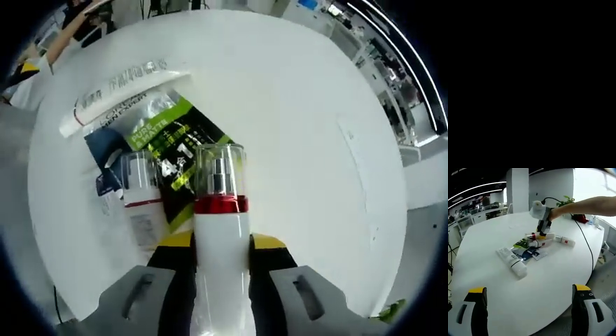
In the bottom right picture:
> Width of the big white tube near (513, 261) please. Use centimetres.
approximately 4.8cm
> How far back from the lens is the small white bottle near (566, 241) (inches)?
approximately 14.4in
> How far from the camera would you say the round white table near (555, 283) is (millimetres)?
approximately 210mm
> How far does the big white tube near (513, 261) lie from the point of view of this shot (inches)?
approximately 9.6in
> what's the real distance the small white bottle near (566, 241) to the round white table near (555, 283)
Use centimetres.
approximately 25.0cm
